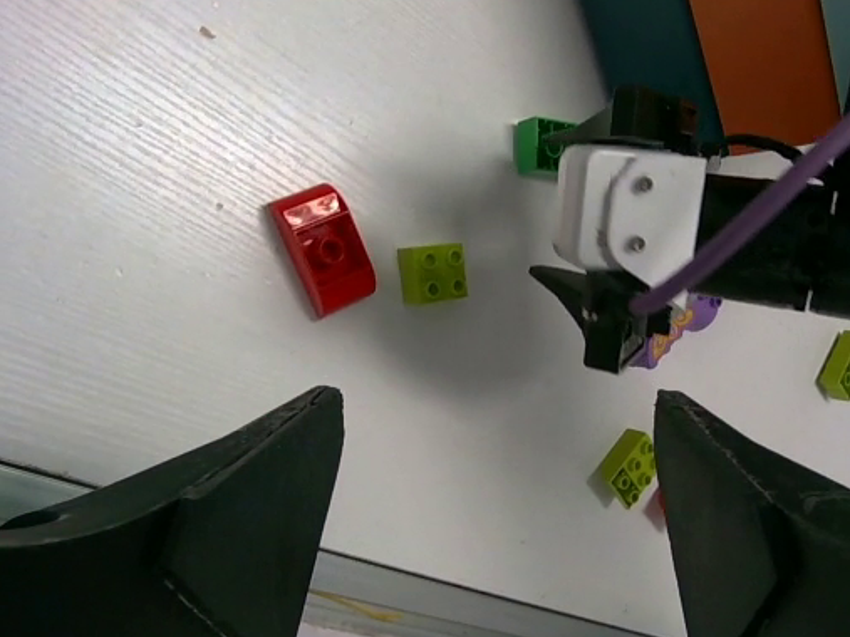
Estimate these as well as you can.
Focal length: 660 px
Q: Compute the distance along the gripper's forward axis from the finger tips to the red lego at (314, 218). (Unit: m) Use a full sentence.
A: Along the tool axis, the red lego at (314, 218) sits beyond the tool tip by 0.164 meters.
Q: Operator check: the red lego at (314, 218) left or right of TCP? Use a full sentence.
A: Relative to the end effector, the red lego at (314, 218) falls on the left.
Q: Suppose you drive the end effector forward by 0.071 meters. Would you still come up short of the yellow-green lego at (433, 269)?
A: Yes
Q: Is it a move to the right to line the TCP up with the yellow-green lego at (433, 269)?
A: No
